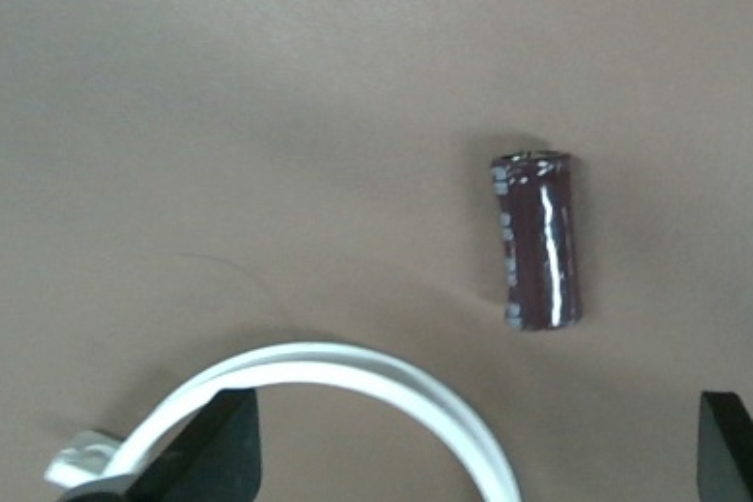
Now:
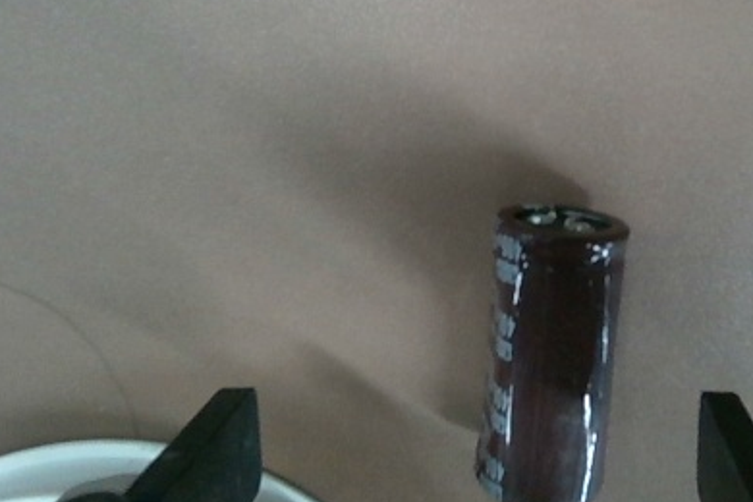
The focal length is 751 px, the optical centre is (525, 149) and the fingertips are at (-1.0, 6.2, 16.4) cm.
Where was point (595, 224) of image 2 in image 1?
[549, 154]
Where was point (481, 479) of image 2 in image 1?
[507, 321]
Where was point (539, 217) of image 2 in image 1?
[517, 157]
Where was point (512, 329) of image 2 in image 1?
[509, 220]
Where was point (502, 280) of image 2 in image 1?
[499, 194]
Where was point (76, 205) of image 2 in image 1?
[243, 201]
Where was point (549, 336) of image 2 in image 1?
[530, 220]
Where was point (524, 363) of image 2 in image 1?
[519, 239]
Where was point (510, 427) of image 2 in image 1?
[517, 280]
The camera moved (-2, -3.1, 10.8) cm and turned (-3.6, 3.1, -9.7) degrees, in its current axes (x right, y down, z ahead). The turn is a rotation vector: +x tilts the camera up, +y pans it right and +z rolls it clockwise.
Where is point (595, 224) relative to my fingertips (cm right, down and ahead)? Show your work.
In image 1: (549, 154)
Lens distortion: small
With the camera's turn undone = (549, 154) rotated by (3.6, -3.1, 9.7) degrees = (511, 108)
Disparity in y = 108 - 224 = -116 px
Pixels from centre = 108 - 149 = -41 px
Depth = (focal length × move down - pixels from centre × move ahead) / disparity = (751 × (-3.1) - (-41) × 10.8) / (-116) = (-2328.1 - (-442.8)) / (-116) = -1885.3 / (-116) = 16.3 cm
Right of the camera = (x - centre x) × depth / focal length = (595 - 525) × 16.3 / 751 = 1.5 cm
Down from the camera = (y - centre y) × depth / focal length = (224 - 149) × 16.3 / 751 = 1.6 cm
Offset = (right, down, depth) - fingertips = (1.5, 1.6, 16.3) - (-1.0, 6.2, 16.4) = (2.5, -4.6, -0.1) cm
Would the fingertips close on that exact spot? no
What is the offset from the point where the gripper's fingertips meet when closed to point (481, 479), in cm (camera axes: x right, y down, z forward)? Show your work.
In image 1: (507, 321)
Lens distortion: small
With the camera's turn undone = (507, 321) rotated by (3.6, -3.1, 9.7) degrees = (442, 264)
Disparity in y = 264 - 479 = -215 px
Pixels from centre = 264 - 149 = 115 px
Depth = (focal length × move down - pixels from centre × move ahead) / disparity = (751 × (-3.1) - 115 × 10.8) / (-215) = (-2328.1 - 1242) / (-215) = -3570.1 / (-215) = 16.6 cm
Right of the camera = (x - centre x) × depth / focal length = (481 - 525) × 16.6 / 751 = -1.0 cm
Down from the camera = (y - centre y) × depth / focal length = (479 - 149) × 16.6 / 751 = 7.3 cm
Offset = (right, down, depth) - fingertips = (-1.0, 7.3, 16.6) - (-1.0, 6.2, 16.4) = (0.0, 1.1, 0.2) cm
Would the fingertips close on that exact spot? maybe
